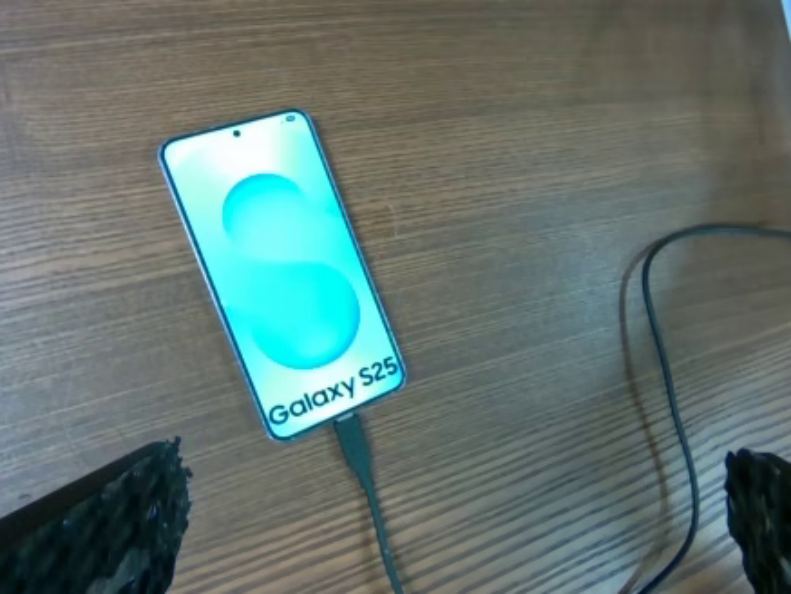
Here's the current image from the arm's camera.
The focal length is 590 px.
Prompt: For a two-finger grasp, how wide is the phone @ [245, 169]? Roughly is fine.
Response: about 7 cm

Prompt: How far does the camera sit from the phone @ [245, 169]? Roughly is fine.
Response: about 27 cm

